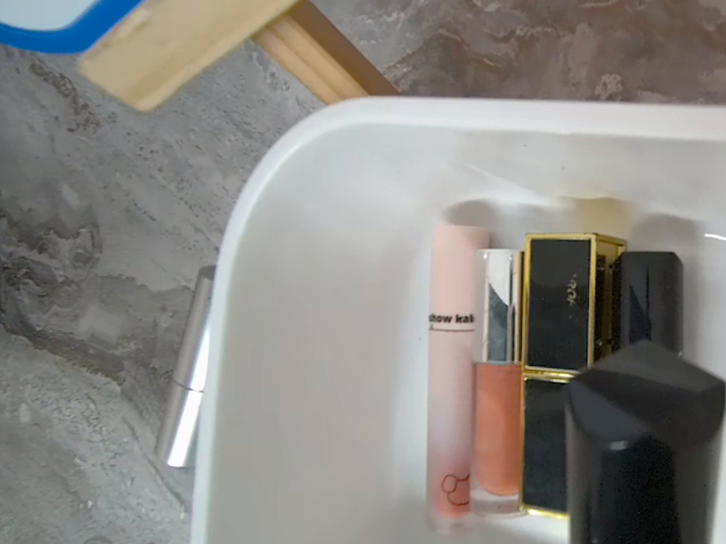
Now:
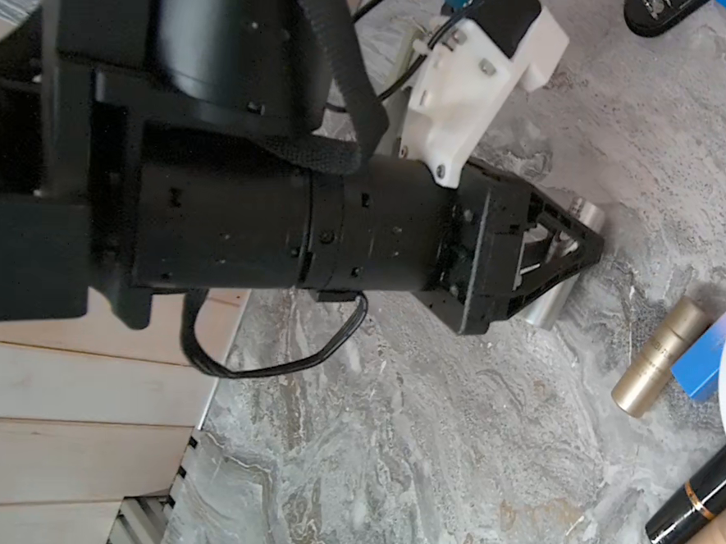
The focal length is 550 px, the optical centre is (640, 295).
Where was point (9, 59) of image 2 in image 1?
moved
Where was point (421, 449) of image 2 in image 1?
out of view
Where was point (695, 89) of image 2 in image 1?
[234, 109]
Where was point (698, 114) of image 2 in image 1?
[245, 146]
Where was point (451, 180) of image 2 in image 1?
out of view
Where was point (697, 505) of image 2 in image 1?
out of view
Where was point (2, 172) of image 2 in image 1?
moved
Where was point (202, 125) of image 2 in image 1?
moved
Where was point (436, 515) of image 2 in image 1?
out of view
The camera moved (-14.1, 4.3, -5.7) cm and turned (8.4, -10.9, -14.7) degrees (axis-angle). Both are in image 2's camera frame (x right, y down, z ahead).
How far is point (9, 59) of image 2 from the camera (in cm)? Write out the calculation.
In image 1: it moved, so can't triangulate
Depth ≈ 13.8 cm
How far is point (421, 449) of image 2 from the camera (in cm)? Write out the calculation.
In image 1: out of view, so can't triangulate
Depth ≈ 38.0 cm
